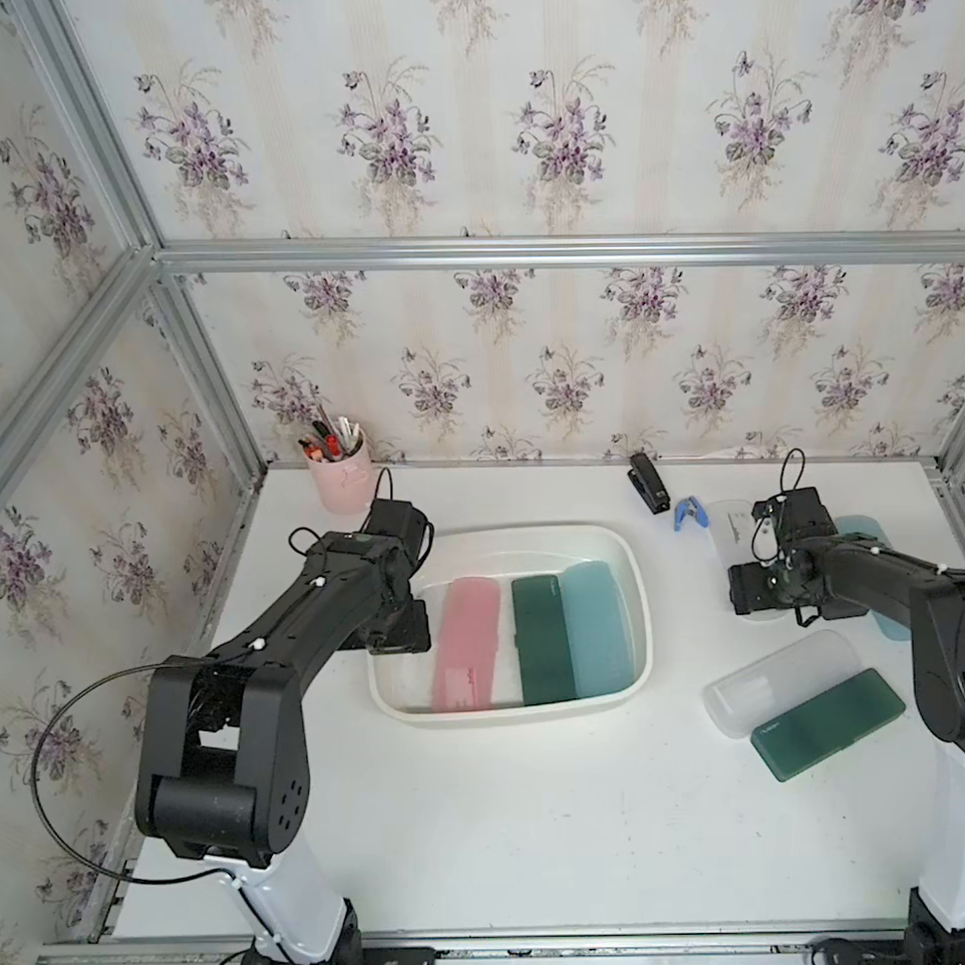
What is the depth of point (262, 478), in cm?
123.0
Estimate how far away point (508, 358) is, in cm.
112.6
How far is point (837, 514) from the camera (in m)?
1.14
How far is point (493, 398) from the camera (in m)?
1.18
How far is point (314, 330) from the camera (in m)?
1.07
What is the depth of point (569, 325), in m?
1.09
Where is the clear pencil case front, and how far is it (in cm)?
(739, 701), 94.2 cm
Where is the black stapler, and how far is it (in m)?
(642, 471), 1.170 m
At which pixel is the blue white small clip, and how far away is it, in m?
(690, 505), 1.156 m
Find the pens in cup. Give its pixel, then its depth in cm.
(323, 443), 108.3 cm
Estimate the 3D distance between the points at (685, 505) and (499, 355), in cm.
37.0
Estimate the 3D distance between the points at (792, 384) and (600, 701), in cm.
61.7
